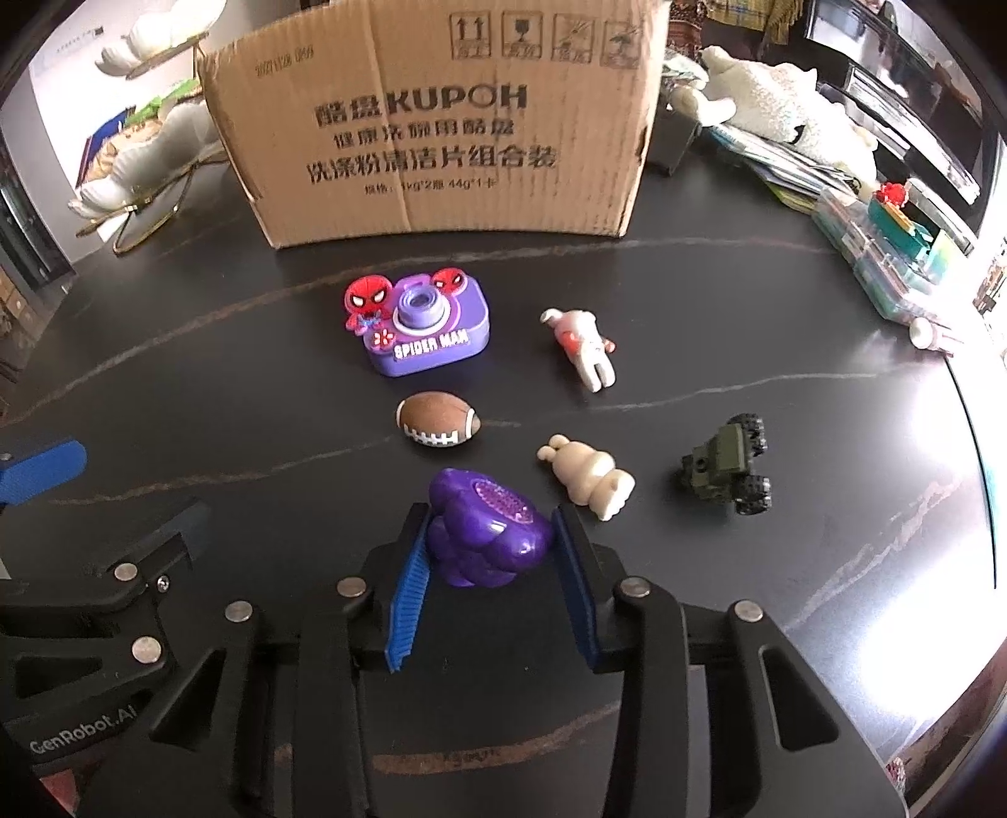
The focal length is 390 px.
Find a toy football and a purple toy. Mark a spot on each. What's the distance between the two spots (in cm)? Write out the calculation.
Toy football: at (435, 418), depth ~ 13.8 cm
Purple toy: at (488, 535), depth ~ 9.5 cm
Offset across the image ~ 3.5 cm
Depth offset = 13.8 - 9.5 = 4.3 cm
Distance = sqrt(offset across the image**2 + depth offset**2) = sqrt(3.5**2 + 4.3**2) = 5.5 cm
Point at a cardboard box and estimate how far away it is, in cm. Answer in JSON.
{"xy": [362, 117], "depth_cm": 14.2}
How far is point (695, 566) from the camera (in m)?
0.12
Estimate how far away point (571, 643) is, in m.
0.11
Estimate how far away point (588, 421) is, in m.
0.15
